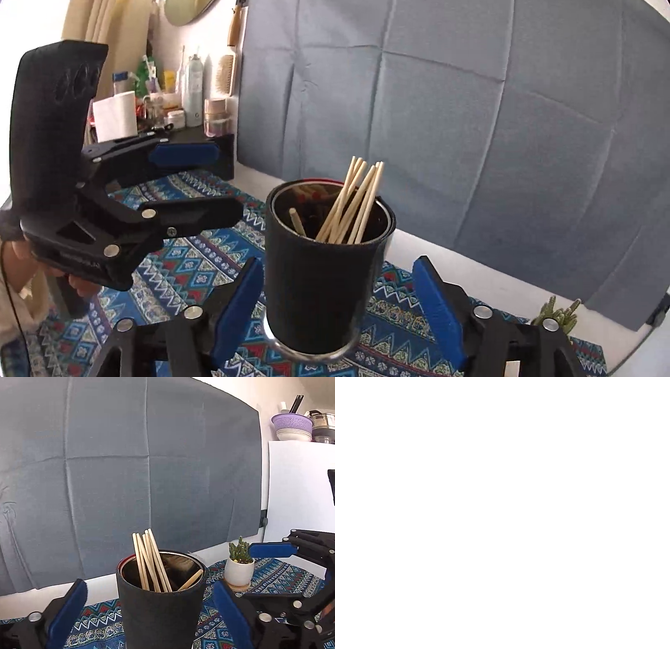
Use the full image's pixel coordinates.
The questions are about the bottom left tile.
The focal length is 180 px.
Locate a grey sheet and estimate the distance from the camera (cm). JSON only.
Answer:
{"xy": [98, 476], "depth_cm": 38.0}

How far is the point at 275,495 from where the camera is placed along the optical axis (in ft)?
2.515

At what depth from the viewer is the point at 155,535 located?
1.605 ft

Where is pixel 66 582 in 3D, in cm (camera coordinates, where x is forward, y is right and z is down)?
(37.6, -25.9, 17.6)

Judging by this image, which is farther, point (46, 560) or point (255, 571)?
point (255, 571)

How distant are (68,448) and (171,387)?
0.344 m

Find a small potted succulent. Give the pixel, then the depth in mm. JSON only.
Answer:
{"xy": [239, 570], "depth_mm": 382}

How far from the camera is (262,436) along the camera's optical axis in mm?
724

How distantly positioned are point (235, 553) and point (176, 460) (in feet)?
0.964

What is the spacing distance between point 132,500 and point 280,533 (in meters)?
0.745

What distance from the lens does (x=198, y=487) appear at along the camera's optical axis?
21.33 inches

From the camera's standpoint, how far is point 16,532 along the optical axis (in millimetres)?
291

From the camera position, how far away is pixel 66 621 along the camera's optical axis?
0.227 ft

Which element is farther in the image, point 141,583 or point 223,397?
point 223,397

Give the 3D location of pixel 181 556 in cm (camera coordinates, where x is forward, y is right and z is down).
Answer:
(23.5, 2.0, 5.9)

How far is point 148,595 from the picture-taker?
149 millimetres

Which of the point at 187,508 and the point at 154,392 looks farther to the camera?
the point at 187,508

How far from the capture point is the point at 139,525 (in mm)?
459

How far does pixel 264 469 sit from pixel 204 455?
0.426 m

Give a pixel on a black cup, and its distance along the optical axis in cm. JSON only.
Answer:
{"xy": [160, 622], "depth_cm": 15.6}
